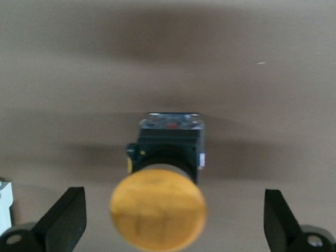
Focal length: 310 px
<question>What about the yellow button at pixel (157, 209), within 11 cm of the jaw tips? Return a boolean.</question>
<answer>True</answer>
